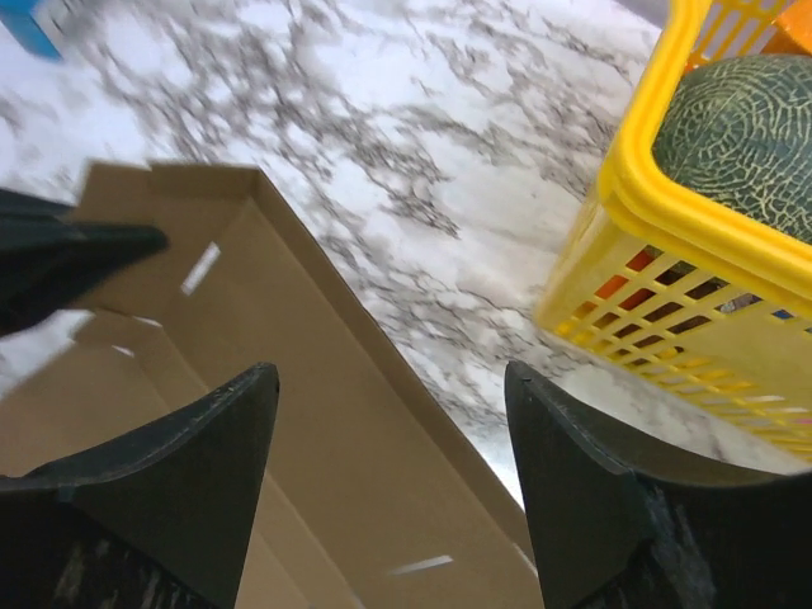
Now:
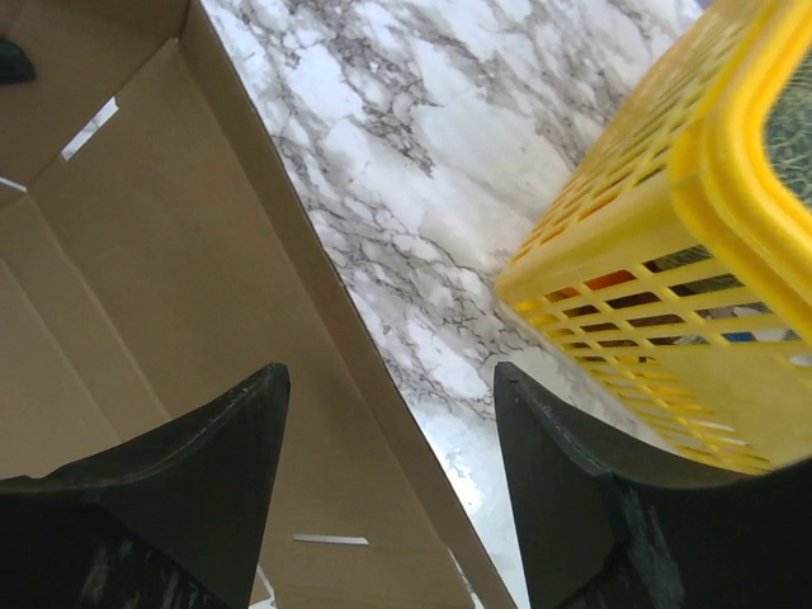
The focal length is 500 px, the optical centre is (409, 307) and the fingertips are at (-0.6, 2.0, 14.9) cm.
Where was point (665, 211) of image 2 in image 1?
[616, 222]
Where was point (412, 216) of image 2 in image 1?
[449, 274]
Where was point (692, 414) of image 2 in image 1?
[744, 392]
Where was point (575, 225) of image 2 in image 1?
[575, 248]
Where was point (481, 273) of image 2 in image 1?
[520, 309]
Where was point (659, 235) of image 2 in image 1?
[621, 241]
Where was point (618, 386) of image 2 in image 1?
[672, 383]
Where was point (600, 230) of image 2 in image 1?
[586, 247]
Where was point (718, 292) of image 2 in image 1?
[687, 275]
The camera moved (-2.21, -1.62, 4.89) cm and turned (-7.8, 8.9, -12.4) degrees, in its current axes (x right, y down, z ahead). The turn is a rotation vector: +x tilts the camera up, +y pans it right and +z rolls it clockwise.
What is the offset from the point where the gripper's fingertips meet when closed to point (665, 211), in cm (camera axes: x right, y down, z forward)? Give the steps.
Same point in image 1: (616, 222)
Lens distortion: small
Without the rotation = (616, 222) rotated by (7.8, -8.9, 12.4) degrees = (554, 195)
Disparity in x = 554 - 665 = -111 px
Pixels from centre = 554 - 409 = 145 px
Depth = (focal length * move right - pixels from centre * move ahead) / disparity = (500 * (-2.21) - 145 * 4.89) / (-111) = (-1105 - 709.05) / (-111) = -1814.05 / (-111) = 16.3 cm
Right of the camera = (x - centre x) * depth / focal length = (665 - 409) * 16.3 / 500 = 8.3 cm
Down from the camera = (y - centre y) * depth / focal length = (211 - 307) * 16.3 / 500 = -3.1 cm
From the fingertips = (right, down, depth) - fingertips = (8.3, -3.1, 16.3) - (-0.6, 2.0, 14.9) = (8.9, -5.1, 1.4) cm
Between the fingers? no
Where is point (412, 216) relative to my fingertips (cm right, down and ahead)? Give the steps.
Same point in image 1: (449, 274)
Lens distortion: small
Without the rotation = (449, 274) rotated by (7.8, -8.9, 12.4) degrees = (385, 206)
Disparity in x = 385 - 412 = -27 px
Pixels from centre = 385 - 409 = -24 px
Depth = (focal length * move right - pixels from centre * move ahead) / disparity = (500 * (-2.21) - (-24) * 4.89) / (-27) = (-1105 - (-117.36)) / (-27) = -987.64 / (-27) = 36.6 cm
Right of the camera = (x - centre x) * depth / focal length = (412 - 409) * 36.6 / 500 = 0.2 cm
Down from the camera = (y - centre y) * depth / focal length = (216 - 307) * 36.6 / 500 = -6.7 cm
From the fingertips = (right, down, depth) - fingertips = (0.2, -6.7, 36.6) - (-0.6, 2.0, 14.9) = (0.8, -8.7, 21.7) cm
Between the fingers? no
